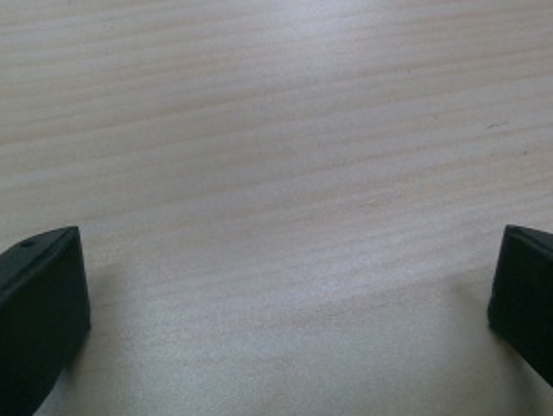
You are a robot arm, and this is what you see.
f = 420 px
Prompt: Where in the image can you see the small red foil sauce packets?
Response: can't see any small red foil sauce packets

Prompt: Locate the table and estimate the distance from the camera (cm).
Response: [272, 129], 14 cm

